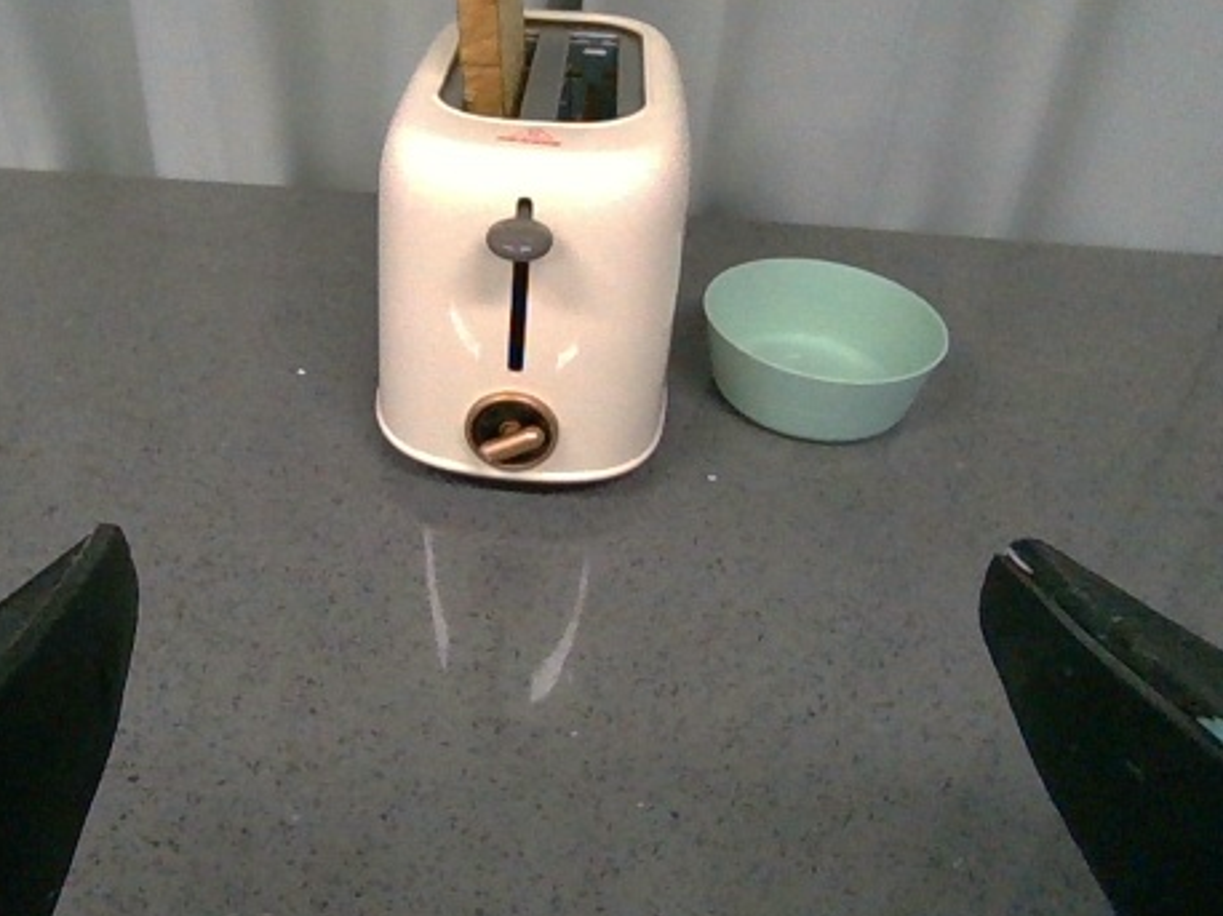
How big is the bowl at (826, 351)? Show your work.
Physical size ≈ 11.3 cm
Opposite edges: (711, 351), (946, 351)
Size in the image = 946 − 711 = 235 px
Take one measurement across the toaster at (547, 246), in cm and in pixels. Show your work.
Physical size ≈ 12.1 cm
Opposite edges: (379, 245), (678, 248)
Size in the image = √((678 − 379)² + (248 − 245)²) = 299 px
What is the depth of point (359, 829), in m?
0.337
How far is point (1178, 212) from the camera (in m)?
0.706
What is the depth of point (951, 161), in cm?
70.7
